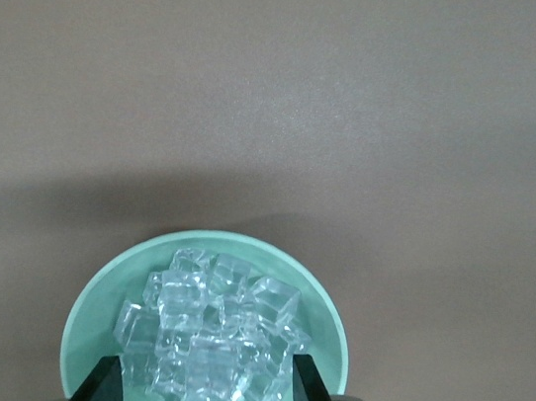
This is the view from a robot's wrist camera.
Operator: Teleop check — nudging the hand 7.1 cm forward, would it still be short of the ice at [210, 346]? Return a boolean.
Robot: false
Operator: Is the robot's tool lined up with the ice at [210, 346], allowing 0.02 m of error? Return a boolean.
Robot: true
